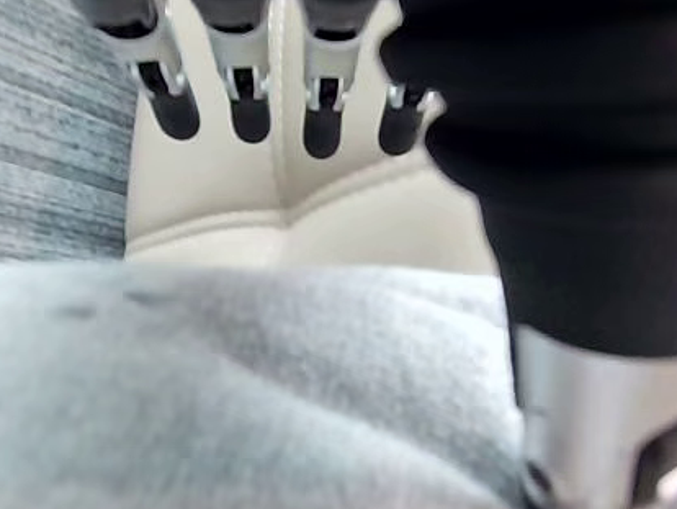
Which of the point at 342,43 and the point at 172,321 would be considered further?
the point at 342,43

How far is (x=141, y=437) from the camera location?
0.220ft

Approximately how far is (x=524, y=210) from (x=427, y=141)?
0.056 feet

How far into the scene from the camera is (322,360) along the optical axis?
8.3 centimetres

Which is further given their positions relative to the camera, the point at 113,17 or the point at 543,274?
the point at 113,17

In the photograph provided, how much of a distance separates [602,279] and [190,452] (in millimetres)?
55

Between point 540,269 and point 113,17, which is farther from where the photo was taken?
point 113,17

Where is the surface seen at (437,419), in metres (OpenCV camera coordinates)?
(0.014, 0.024, 0.072)

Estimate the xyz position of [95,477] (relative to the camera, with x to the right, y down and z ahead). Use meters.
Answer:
(-0.032, 0.029, 0.064)

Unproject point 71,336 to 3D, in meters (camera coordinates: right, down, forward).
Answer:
(-0.047, 0.014, 0.085)

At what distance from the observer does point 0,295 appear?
0.333ft

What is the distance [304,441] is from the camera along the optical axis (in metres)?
0.07

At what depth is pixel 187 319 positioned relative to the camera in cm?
9.0

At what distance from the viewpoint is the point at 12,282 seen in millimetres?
117

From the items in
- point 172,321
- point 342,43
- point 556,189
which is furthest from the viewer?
point 342,43

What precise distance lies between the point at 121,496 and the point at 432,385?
4.5 centimetres

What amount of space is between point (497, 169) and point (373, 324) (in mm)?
38

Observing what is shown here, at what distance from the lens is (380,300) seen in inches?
3.58

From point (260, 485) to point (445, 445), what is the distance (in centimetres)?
2.5

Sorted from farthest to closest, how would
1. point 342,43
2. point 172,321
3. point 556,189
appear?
point 342,43 → point 172,321 → point 556,189

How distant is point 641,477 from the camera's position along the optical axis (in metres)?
0.06

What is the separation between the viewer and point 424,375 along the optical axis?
0.255ft

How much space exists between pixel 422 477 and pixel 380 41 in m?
0.06
